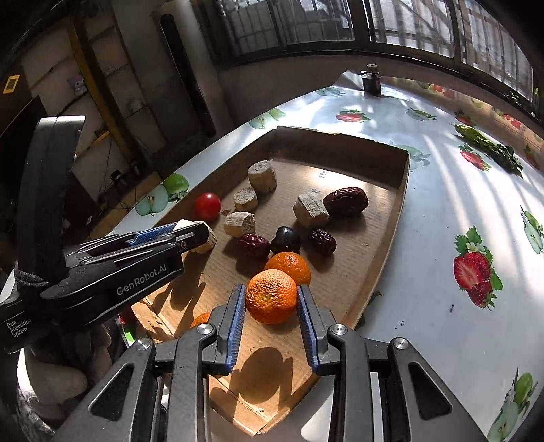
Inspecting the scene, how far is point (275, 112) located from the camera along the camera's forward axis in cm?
38.6

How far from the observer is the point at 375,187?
21.8 cm

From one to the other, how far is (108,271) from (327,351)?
0.326 ft

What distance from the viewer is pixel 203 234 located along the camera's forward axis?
0.576ft

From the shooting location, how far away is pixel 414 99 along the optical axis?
0.405m

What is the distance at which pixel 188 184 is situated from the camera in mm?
299

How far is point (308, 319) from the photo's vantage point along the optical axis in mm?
88

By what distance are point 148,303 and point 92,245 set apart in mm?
87

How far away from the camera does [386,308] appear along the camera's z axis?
138mm

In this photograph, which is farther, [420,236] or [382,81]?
[382,81]

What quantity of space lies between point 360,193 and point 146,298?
24.3 centimetres

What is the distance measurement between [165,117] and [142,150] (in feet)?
1.184

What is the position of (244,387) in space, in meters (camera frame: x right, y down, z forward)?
(-0.018, 0.112, 0.123)

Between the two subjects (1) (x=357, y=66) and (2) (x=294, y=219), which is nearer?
(2) (x=294, y=219)

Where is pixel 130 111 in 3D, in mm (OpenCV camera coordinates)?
(-1193, -1061, 1270)

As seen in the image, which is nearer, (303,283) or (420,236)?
(303,283)

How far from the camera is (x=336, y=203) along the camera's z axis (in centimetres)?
18.6

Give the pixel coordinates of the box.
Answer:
[398, 203]
